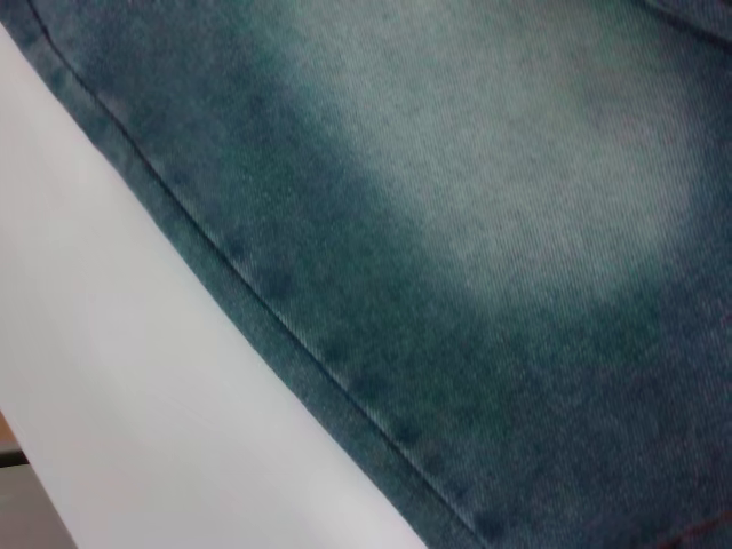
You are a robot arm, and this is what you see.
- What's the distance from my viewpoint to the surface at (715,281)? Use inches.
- 7.4 inches.
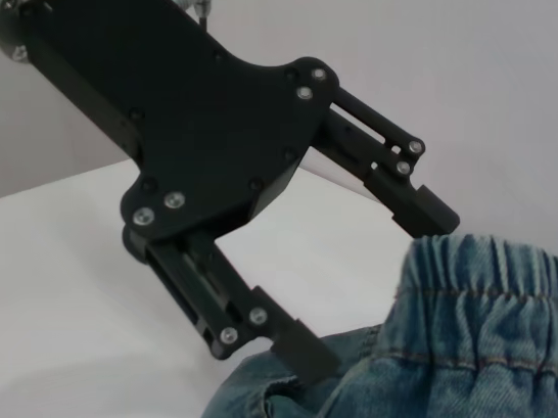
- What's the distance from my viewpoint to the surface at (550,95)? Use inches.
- 17.2 inches.
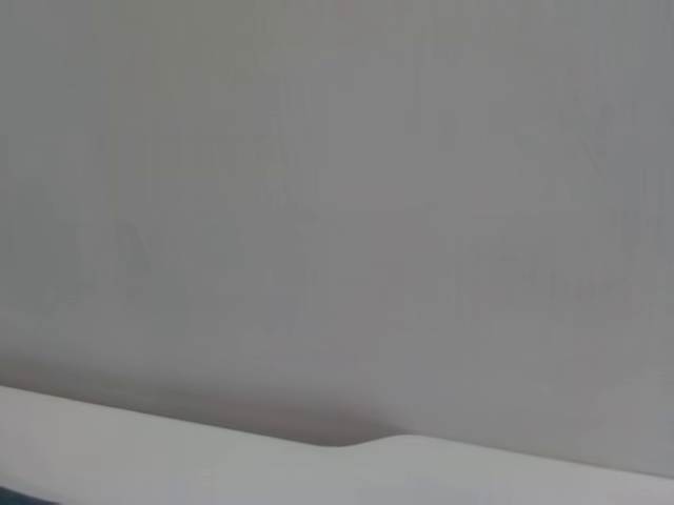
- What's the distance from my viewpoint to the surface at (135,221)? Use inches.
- 15.2 inches.
